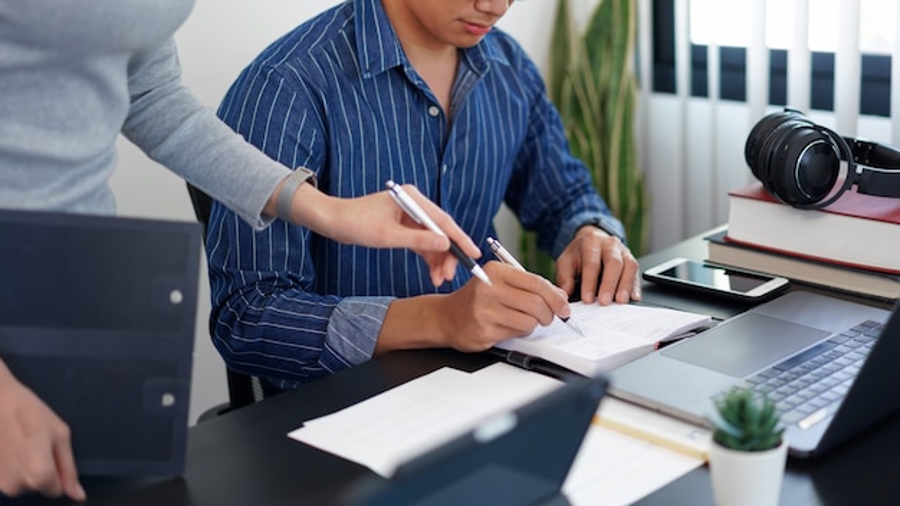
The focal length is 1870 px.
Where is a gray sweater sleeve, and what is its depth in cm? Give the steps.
Location: (196, 138)
Edge pixels: (128, 68), (271, 220)
Apparent size = √((271 - 128)² + (220 - 68)²) = 209 px
Real size ≈ 18.5 cm
Depth = focal length · real size / apparent size = 1870 · 18.5 / 209 = 165.5 cm
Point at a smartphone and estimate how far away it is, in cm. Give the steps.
Location: (716, 279)
Edge pixels: (644, 270), (785, 289)
Apparent size = √((785 - 644)² + (289 - 270)²) = 142 px
Real size ≈ 14.2 cm
Depth = focal length · real size / apparent size = 1870 · 14.2 / 142 = 187.0 cm
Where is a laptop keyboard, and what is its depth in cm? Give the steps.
Location: (817, 375)
Edge pixels: (777, 404), (883, 325)
Apparent size = √((883 - 777)² + (404 - 325)²) = 132 px
Real size ≈ 11.3 cm
Depth = focal length · real size / apparent size = 1870 · 11.3 / 132 = 160.1 cm
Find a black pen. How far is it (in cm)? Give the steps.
Location: (433, 227)
Edge pixels: (386, 183), (489, 283)
Apparent size = √((489 - 386)² + (283 - 183)²) = 144 px
Real size ≈ 12.5 cm
Depth = focal length · real size / apparent size = 1870 · 12.5 / 144 = 162.3 cm
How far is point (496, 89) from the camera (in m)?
2.147
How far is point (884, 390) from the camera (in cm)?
149.6
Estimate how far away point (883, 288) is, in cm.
181.1
